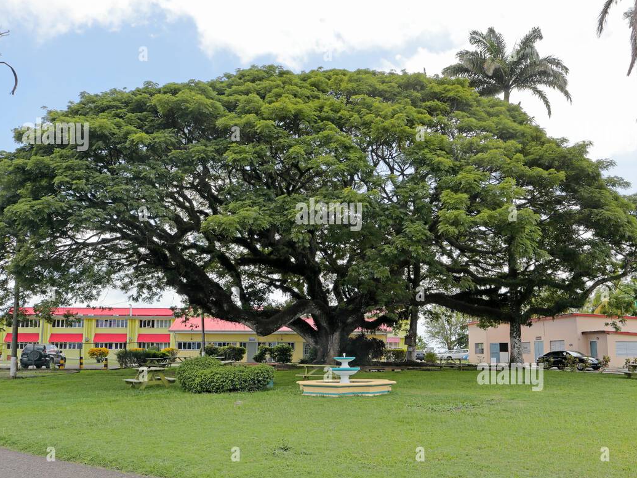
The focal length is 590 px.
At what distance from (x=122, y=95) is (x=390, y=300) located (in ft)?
42.9

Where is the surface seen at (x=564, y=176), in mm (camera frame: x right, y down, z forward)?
(8677, -2202, 20682)

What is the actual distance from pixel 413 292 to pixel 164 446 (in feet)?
56.6

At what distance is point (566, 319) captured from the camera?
40.4m

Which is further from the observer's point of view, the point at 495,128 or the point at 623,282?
the point at 623,282

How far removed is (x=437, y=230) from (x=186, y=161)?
8744 millimetres

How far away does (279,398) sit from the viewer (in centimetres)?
1624

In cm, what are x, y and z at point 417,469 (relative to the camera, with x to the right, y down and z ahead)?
(128, 297, 756)

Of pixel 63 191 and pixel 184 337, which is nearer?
pixel 63 191

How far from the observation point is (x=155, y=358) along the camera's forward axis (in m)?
35.5

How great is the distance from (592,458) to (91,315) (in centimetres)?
5454

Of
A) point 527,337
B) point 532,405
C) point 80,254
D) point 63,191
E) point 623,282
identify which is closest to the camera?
point 532,405

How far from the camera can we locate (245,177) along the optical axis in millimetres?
21613

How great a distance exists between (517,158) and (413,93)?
5.39 metres

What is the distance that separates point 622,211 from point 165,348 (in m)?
38.8

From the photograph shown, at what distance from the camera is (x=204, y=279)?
85.0ft

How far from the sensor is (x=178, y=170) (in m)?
19.5

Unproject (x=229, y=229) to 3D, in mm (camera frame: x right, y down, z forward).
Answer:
(-2688, -287, 17849)

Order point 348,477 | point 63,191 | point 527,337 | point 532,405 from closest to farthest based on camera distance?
point 348,477 → point 532,405 → point 63,191 → point 527,337

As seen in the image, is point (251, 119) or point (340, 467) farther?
point (251, 119)

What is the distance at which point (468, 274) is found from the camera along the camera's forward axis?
26.5 metres

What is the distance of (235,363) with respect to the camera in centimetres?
2429

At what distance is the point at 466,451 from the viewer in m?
8.74
